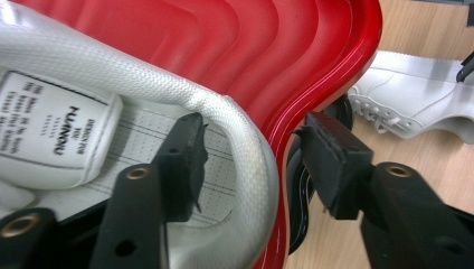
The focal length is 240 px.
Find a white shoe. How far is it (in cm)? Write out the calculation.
Position in the image: (407, 95)
Opposite edges: (409, 137), (415, 56)
Apparent size = √((415 - 409)² + (137 - 56)²) = 81 px
Actual size ≈ 12.2 cm
Distance from the camera = focal length × actual size / apparent size = 240 × 12.2 / 81 = 36.1 cm
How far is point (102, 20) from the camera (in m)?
0.193
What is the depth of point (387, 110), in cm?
36.7
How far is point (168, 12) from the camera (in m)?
0.186
